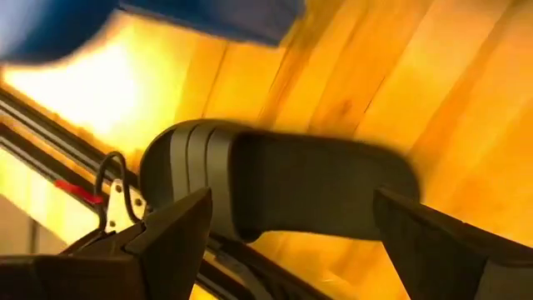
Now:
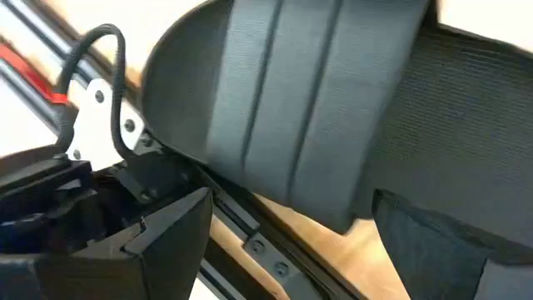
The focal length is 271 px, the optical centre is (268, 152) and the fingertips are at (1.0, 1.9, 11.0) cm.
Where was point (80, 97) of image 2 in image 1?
[108, 191]
